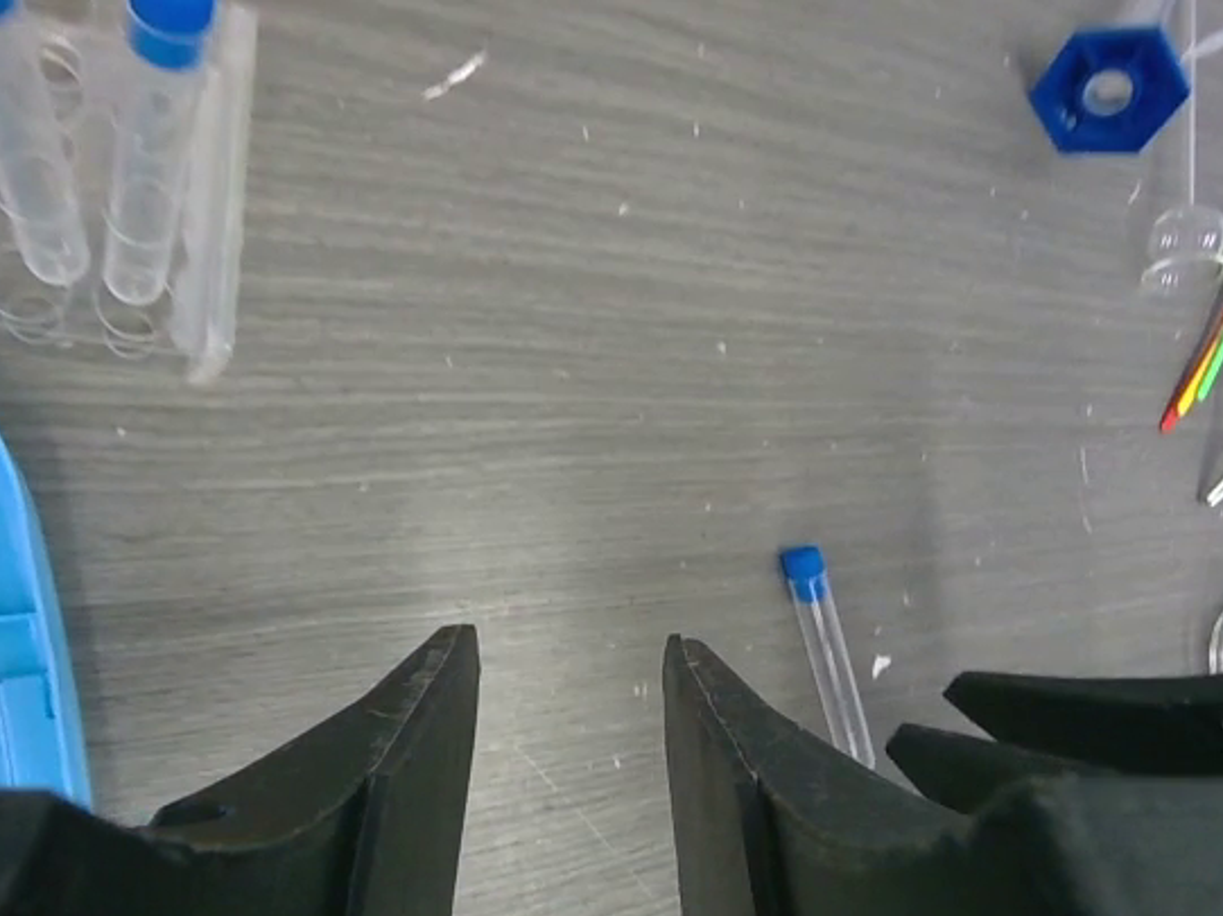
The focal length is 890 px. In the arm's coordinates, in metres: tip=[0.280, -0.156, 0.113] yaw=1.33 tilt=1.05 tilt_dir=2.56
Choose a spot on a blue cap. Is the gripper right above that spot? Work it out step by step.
Blue cap: at (163, 32)
Spot straight below the gripper: (383, 633)
Offset right in the picture ≈ -0.065 m
Offset up in the picture ≈ 0.095 m
Picture right, in the arm's axes = (cos(yaw), sin(yaw)) = (cos(1.33), sin(1.33)) = (0.238, 0.971)
Picture up, in the arm's axes = (-sin(yaw), cos(yaw)) = (-0.971, 0.238)
Move = offset right × picture right + offset up × picture up = -0.065 × (0.238, 0.971) + 0.095 × (-0.971, 0.238) = (-0.108, -0.041) m
New position = tip + move = (0.280, -0.156) + (-0.108, -0.041) = (0.172, -0.197) m
Length of the move = √((-0.108)² + (-0.041)²) = 0.116 m
Lined up (within 0.02 m)? 0.116 ≥ 0.02, so no
